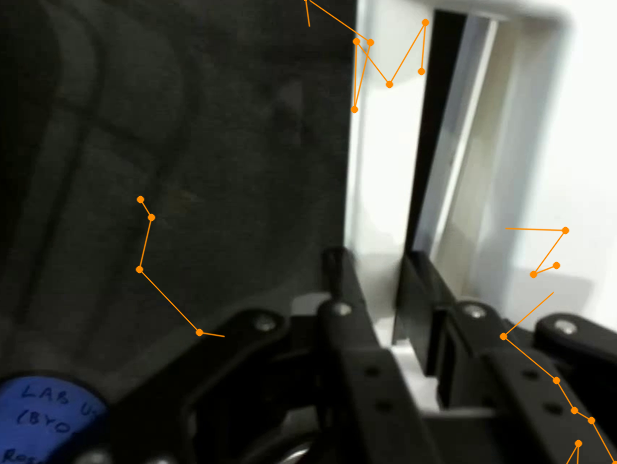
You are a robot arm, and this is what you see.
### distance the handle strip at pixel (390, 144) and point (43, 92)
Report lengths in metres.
0.124

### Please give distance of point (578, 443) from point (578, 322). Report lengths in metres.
0.050

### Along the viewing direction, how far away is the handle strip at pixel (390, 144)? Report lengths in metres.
0.154

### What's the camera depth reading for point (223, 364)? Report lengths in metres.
0.103

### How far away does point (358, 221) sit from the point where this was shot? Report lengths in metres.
0.162

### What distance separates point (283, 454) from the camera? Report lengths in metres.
0.272

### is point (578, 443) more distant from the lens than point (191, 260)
No

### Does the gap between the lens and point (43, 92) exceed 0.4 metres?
No

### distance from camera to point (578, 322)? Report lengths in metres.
0.123

